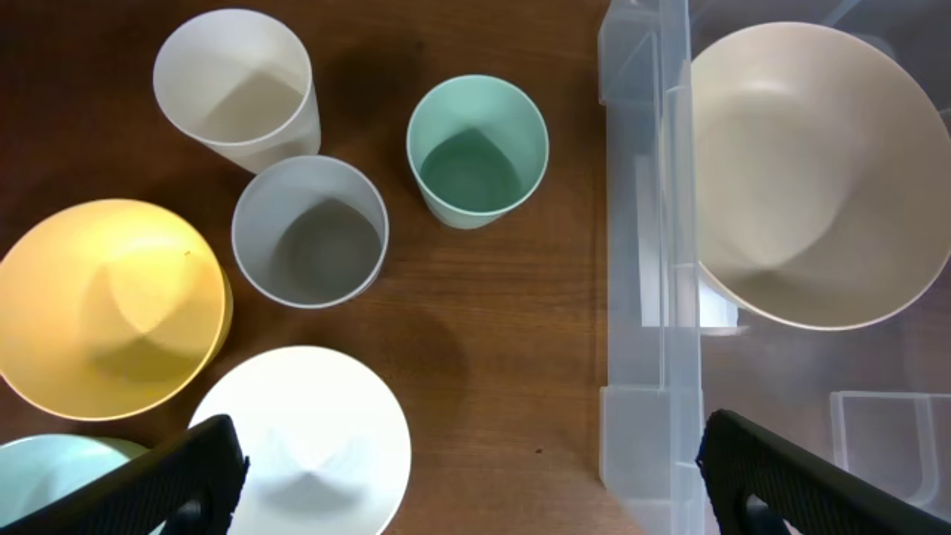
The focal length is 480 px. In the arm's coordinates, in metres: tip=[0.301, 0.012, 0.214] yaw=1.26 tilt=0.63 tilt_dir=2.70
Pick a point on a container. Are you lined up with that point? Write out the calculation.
Container: pixel (847, 391)
Spot straight below the gripper: (441, 378)
Error right in the image ≈ 0.295 m
Error up in the image ≈ -0.008 m
Image right, in the arm's axes = (cos(yaw), sin(yaw)) = (cos(1.26), sin(1.26)) = (0.306, 0.952)
Image up, in the arm's axes = (-sin(yaw), cos(yaw)) = (-0.952, 0.306)
Move = error right · image right + error up · image up = 0.295 · (0.306, 0.952) + (-0.008) · (-0.952, 0.306) = (0.098, 0.278) m
Goal = tip + move = (0.301, 0.012) + (0.098, 0.278) = (0.399, 0.290) m
Distance to move = √(0.098² + 0.278²) = 0.295 m
Lined up (within 0.02 m)? 0.295 ≥ 0.02, so no
